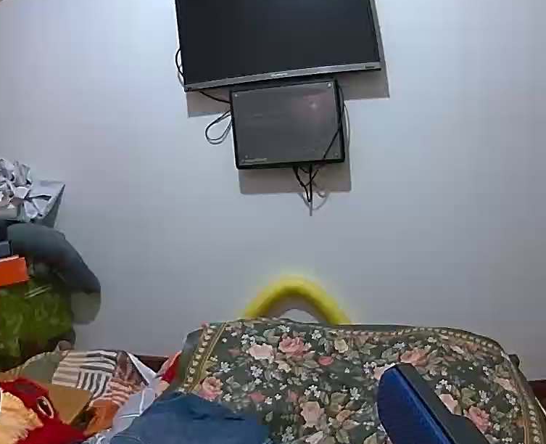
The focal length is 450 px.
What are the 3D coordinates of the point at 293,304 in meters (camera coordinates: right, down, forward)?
(0.082, 0.314, 1.705)

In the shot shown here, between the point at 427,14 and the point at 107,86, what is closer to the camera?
the point at 427,14

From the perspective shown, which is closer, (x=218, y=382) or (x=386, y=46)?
(x=218, y=382)

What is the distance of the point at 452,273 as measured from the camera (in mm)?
1611

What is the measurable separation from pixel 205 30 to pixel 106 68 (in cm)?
49.0

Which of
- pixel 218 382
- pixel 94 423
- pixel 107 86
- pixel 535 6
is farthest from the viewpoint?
pixel 107 86

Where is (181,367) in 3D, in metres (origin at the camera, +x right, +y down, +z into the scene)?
(-0.177, 0.291, 0.846)

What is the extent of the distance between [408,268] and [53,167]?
157.7 centimetres

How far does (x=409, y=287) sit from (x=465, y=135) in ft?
1.986

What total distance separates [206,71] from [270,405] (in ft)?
4.073

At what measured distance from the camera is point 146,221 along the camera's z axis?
5.892ft

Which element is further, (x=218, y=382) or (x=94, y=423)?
(x=94, y=423)

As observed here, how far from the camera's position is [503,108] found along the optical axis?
4.881 feet

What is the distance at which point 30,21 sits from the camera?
1.773 m

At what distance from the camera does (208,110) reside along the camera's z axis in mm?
1689

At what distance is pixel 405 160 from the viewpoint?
5.197 ft

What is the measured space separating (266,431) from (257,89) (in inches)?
49.31

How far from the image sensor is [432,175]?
1575mm

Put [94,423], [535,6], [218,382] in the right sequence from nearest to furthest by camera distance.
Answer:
1. [218,382]
2. [94,423]
3. [535,6]

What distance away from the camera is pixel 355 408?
0.766 metres

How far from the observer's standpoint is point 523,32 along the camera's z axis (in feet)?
4.666

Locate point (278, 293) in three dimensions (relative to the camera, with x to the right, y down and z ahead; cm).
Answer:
(2.2, 27.3, 171.0)

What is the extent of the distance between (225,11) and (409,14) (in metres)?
0.693
